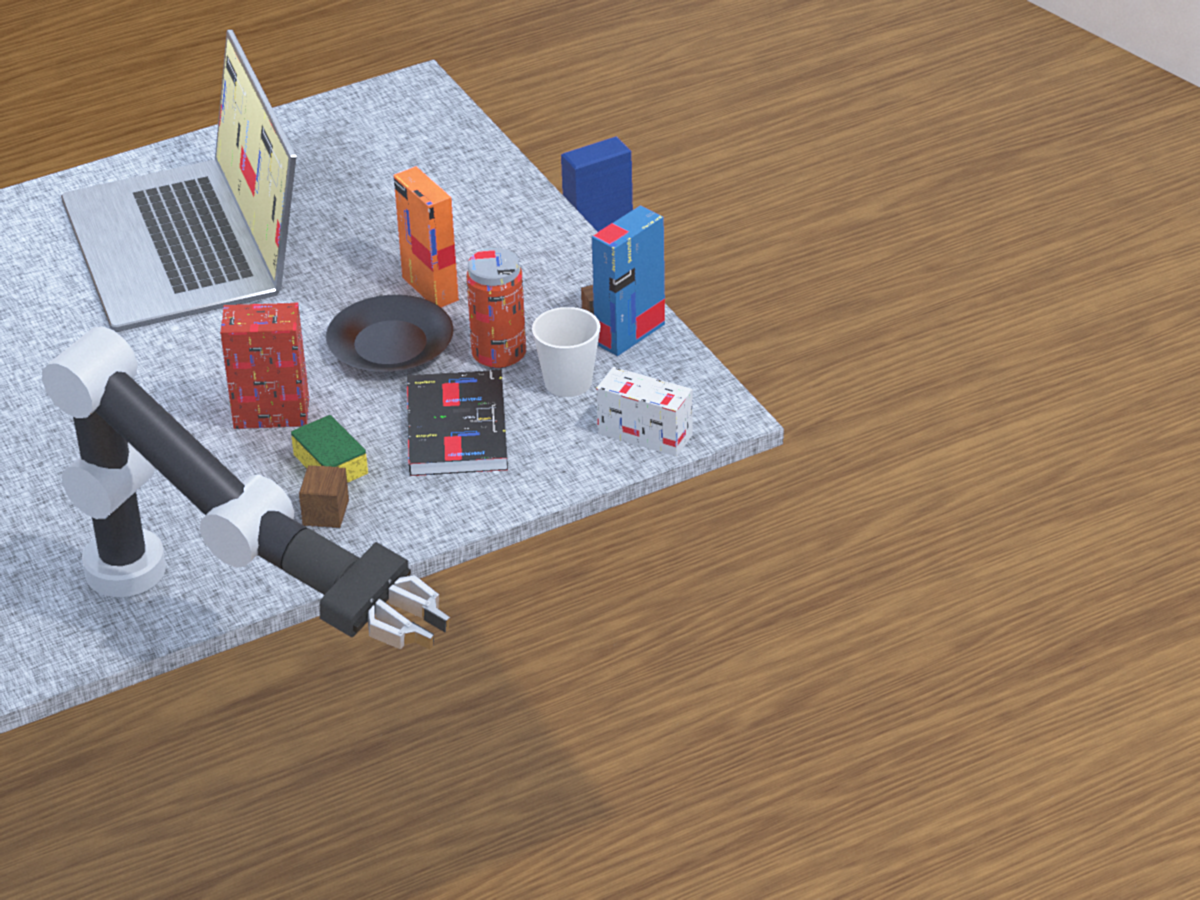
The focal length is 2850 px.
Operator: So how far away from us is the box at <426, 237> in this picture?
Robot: Around 3.80 metres
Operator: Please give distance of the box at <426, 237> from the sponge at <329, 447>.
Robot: Around 0.37 metres
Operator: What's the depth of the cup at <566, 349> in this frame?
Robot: Around 3.65 metres
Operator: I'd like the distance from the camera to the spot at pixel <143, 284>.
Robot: Around 3.91 metres
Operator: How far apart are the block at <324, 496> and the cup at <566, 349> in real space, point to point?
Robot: Around 0.38 metres
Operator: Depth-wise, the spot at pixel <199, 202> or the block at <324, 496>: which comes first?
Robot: The block at <324, 496>
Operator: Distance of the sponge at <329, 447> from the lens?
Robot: Around 3.58 metres
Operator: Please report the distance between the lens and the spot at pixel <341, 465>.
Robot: Around 3.56 metres
